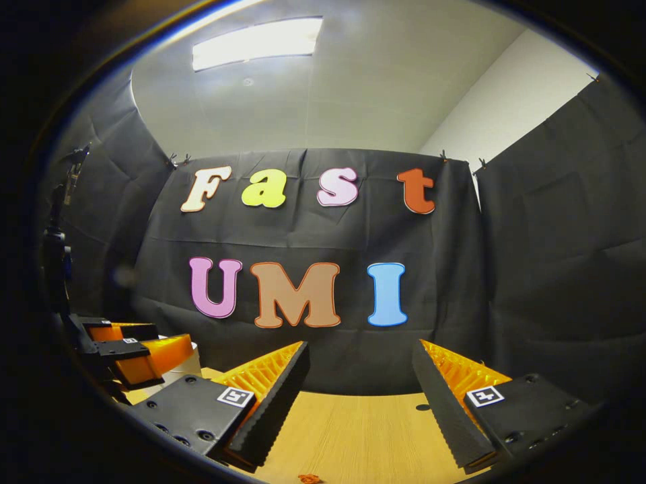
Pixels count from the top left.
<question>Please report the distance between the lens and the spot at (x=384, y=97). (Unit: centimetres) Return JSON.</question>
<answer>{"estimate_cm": 169.9}</answer>
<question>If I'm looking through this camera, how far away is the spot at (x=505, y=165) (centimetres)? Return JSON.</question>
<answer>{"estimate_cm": 77.3}</answer>
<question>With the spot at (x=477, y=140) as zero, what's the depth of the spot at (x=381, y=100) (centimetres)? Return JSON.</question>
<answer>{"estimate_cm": 58.1}</answer>
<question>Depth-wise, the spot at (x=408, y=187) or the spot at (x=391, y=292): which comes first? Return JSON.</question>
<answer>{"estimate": "spot at (x=391, y=292)"}</answer>
